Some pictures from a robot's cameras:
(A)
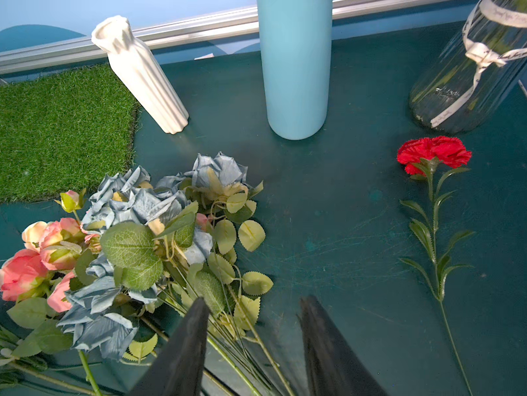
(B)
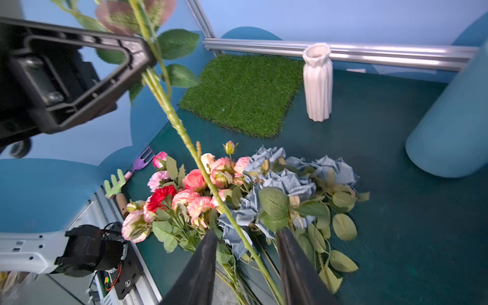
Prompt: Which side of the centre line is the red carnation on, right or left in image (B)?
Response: Left.

